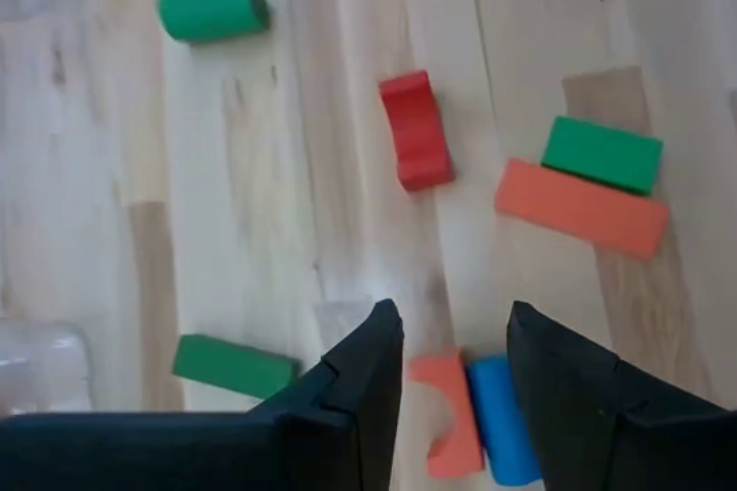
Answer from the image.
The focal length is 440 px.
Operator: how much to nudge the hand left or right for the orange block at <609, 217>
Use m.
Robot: right 0.097 meters
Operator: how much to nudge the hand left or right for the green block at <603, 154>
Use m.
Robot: right 0.096 meters
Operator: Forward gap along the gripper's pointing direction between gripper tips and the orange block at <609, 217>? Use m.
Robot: roughly 0.135 meters
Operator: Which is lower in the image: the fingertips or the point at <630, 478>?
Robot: the point at <630, 478>
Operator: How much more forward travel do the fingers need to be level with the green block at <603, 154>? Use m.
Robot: roughly 0.152 meters
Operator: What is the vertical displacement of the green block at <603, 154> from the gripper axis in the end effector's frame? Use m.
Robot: up 0.021 meters
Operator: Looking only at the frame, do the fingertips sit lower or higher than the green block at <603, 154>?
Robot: lower
